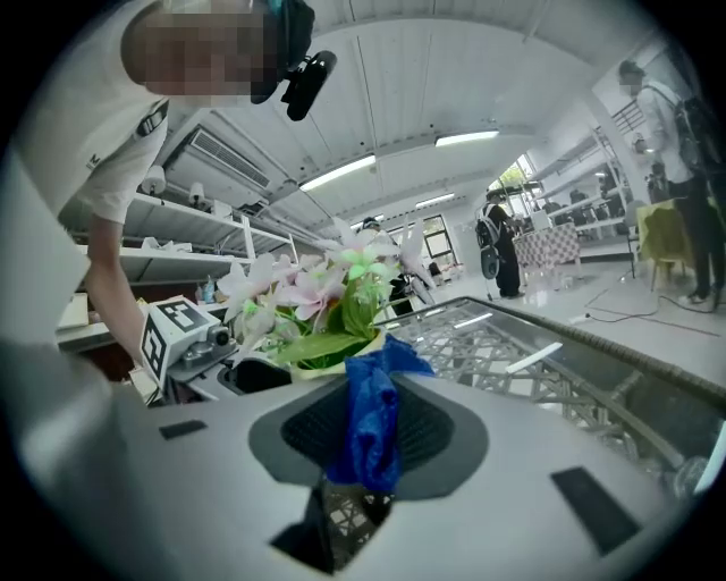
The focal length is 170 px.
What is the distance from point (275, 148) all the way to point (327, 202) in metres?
1.983

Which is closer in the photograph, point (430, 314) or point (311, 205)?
point (430, 314)

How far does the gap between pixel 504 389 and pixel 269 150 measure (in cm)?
300.9

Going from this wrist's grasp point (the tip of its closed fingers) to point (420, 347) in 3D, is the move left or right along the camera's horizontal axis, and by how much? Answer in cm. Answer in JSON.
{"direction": "right", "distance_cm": 10.6}

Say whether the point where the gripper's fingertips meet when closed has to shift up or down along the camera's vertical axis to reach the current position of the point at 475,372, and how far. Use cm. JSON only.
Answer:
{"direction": "down", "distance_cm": 5.2}

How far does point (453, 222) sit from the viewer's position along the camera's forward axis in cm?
518.5

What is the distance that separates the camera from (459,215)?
5.149 metres

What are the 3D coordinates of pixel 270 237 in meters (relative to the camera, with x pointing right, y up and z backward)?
(-1.397, 0.734, -2.231)

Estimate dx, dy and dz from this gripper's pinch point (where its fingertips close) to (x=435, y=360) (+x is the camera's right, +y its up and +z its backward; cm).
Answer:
(11.3, -5.9, -14.1)

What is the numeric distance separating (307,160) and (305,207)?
141.7 cm

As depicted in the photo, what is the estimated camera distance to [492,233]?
1946 mm

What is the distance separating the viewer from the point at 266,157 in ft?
6.193

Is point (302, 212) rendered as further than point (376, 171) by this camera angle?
Yes

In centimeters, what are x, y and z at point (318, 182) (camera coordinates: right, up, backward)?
(-76.1, 164.4, -235.1)

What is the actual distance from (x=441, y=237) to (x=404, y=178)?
2.479 meters

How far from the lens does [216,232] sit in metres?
1.513

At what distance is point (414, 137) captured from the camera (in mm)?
2328

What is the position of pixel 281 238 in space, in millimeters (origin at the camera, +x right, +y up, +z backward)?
(-1346, 783, -2483)

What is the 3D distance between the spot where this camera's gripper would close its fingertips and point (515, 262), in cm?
276.8

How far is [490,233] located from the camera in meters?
1.966

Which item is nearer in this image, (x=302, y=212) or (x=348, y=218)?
(x=302, y=212)

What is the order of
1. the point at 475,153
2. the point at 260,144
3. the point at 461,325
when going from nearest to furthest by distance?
the point at 461,325 < the point at 260,144 < the point at 475,153

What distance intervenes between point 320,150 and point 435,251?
4415mm

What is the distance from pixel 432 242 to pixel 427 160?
8.947ft

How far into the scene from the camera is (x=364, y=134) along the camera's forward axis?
2069mm

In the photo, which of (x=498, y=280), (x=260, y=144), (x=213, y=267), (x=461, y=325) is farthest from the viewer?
(x=498, y=280)

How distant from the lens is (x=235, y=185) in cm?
177.8
